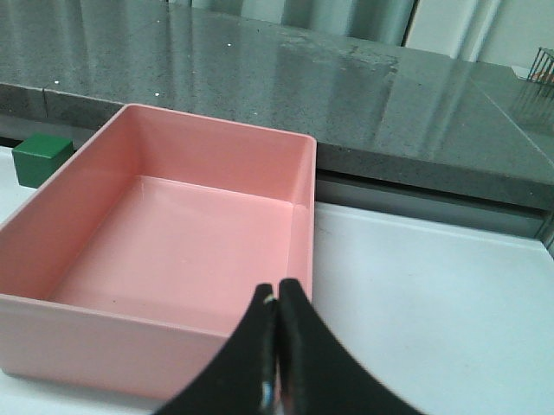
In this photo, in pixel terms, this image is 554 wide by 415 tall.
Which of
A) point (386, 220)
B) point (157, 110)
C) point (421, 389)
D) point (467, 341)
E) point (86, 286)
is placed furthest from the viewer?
point (386, 220)

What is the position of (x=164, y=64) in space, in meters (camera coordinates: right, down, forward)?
(-0.177, -0.216, 0.694)

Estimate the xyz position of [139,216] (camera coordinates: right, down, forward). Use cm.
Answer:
(-15.9, 2.3, 50.5)

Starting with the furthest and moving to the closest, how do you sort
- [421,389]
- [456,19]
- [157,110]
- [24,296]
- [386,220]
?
[456,19] > [386,220] > [157,110] > [421,389] > [24,296]

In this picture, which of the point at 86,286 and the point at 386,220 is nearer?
the point at 86,286

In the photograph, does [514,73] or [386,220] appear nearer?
[386,220]

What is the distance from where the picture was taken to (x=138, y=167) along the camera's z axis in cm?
56.8

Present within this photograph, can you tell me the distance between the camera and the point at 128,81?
0.605 metres

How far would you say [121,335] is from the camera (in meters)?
0.280

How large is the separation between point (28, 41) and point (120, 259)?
44.2cm

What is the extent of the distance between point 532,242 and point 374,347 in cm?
33.9

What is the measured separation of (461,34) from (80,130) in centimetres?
91.1

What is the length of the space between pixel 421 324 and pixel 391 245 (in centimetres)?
12.3

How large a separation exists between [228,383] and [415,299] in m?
0.442

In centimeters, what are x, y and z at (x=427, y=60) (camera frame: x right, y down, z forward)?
(36.1, -32.5, 101.4)

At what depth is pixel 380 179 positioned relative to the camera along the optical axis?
0.565 m

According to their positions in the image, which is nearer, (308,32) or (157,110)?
(157,110)

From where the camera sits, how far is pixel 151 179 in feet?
1.882

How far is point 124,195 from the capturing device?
20.95 inches

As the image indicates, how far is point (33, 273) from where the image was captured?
14.37 inches

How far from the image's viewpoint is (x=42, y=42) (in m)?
0.677

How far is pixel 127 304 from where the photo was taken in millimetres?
398

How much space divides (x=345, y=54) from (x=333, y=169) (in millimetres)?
473
